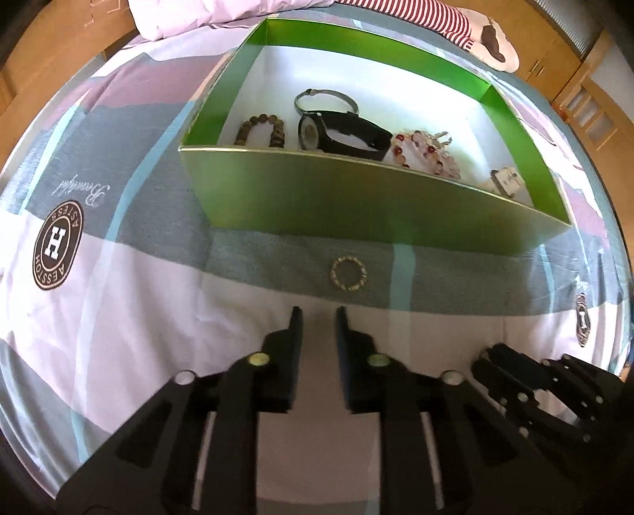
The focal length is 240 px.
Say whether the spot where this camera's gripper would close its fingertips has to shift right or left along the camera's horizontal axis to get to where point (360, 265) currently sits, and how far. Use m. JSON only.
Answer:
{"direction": "right", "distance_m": 0.027}

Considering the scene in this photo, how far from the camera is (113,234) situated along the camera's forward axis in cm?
12.6

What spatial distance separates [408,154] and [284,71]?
15.8cm

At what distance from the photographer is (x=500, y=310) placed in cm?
15.3

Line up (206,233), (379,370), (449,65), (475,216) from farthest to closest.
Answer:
(449,65) → (206,233) → (475,216) → (379,370)

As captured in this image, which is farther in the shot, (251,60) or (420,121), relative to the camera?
(420,121)

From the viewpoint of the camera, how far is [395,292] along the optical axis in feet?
0.47

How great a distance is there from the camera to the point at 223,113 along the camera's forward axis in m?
0.12

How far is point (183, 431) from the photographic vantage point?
0.05m

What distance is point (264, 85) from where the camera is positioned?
0.20m

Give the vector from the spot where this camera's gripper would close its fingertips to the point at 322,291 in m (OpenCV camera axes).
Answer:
(0.004, -0.012, 0.007)

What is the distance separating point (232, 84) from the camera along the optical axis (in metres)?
0.12

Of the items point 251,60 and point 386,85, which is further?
point 386,85

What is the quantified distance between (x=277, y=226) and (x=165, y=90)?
22.6 cm

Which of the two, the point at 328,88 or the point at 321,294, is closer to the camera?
the point at 321,294

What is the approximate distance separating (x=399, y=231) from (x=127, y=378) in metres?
0.19

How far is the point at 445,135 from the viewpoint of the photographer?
0.22 m

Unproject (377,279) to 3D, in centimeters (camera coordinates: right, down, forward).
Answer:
(3.7, 1.7, 14.5)

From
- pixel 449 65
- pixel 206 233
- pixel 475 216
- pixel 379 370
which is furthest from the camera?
pixel 449 65

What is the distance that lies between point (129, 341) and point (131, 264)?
0.05 meters

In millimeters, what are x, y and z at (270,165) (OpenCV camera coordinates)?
(-18, -33, 89)

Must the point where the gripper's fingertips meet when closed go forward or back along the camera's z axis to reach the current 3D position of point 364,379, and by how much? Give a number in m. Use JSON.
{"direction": "back", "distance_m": 0.058}

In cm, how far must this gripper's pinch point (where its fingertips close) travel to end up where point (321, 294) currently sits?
1.3

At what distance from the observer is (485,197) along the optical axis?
99 mm

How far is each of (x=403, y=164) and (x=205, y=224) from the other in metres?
0.16

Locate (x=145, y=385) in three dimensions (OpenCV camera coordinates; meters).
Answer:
(-0.098, 0.076, 0.098)

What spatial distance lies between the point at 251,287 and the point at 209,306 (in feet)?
0.09
